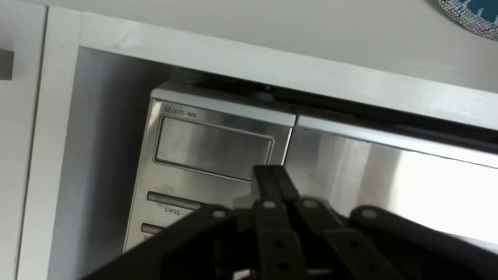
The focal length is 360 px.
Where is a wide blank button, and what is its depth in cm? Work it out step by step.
Position in the image: (214, 146)
Opposite edges: (159, 139), (267, 160)
Size in the image = √((267 − 159)² + (160 − 139)²) = 110 px
Physical size ≈ 6.5 cm
Distance from the camera = focal length × physical size ÷ size in the image = 360 × 6.5 ÷ 110 = 21.3 cm
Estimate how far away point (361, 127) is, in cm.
20.6
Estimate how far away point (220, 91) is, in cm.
24.4
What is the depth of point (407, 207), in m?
0.211
